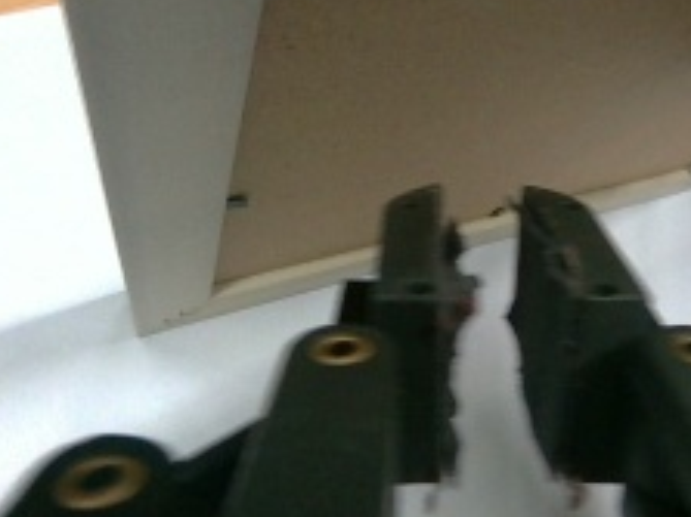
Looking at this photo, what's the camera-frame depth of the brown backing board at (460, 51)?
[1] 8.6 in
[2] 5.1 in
[2]
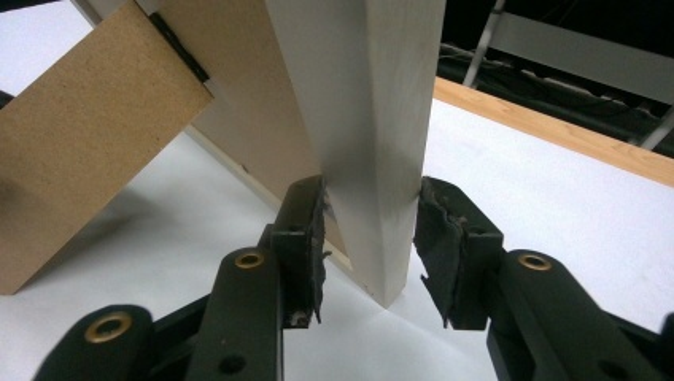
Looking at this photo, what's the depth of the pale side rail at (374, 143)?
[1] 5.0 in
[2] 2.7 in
[2]
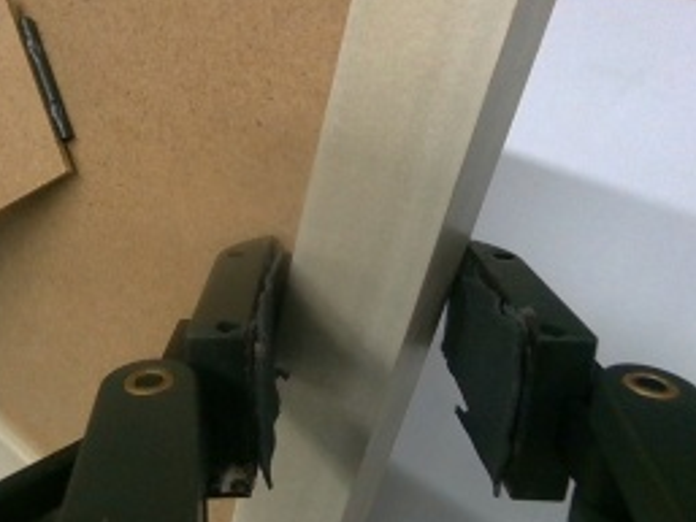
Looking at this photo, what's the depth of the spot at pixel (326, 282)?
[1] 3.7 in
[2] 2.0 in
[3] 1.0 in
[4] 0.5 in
[1]
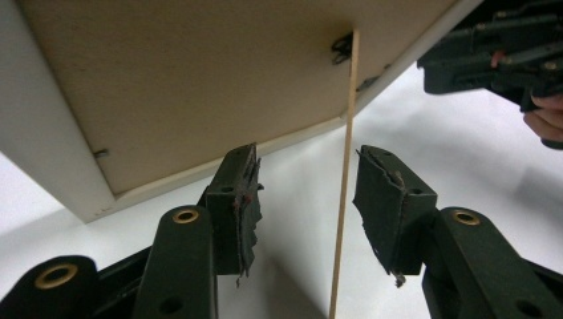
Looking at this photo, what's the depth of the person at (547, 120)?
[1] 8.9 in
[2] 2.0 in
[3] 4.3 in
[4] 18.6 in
[1]
